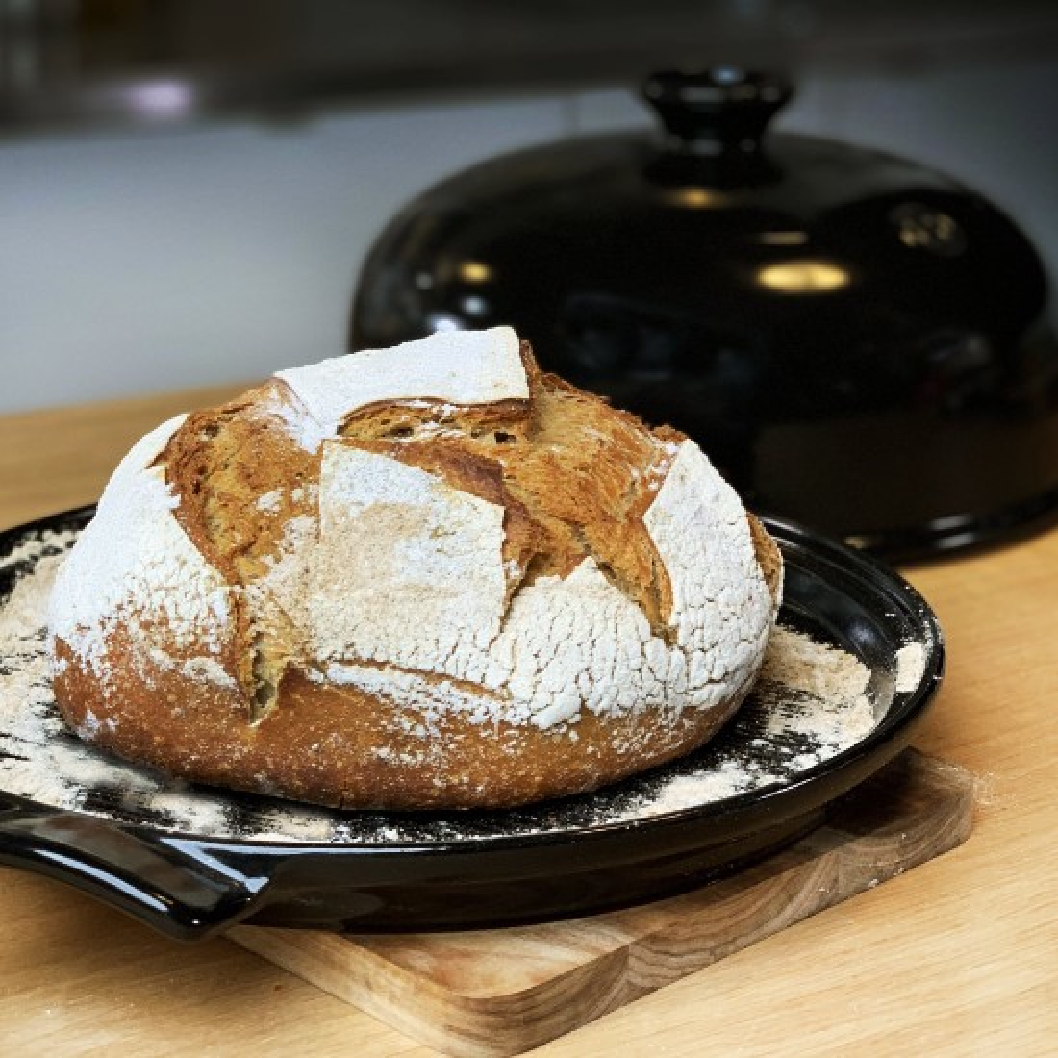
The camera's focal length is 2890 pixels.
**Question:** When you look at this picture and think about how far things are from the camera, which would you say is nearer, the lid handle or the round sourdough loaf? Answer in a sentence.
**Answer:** Between the lid handle and the round sourdough loaf, the lens is nearest to the round sourdough loaf.

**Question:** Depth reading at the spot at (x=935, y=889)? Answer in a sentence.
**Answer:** The estimated depth of the spot at (x=935, y=889) from the camera is 906 mm.

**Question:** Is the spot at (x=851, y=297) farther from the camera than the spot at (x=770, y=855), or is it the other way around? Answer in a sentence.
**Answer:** Comparing how far the spot at (x=851, y=297) and the spot at (x=770, y=855) are from the camera, the farther is the spot at (x=851, y=297).

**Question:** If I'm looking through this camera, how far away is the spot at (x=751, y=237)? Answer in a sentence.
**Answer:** The image puts the spot at (x=751, y=237) at a depth of 1164 mm.

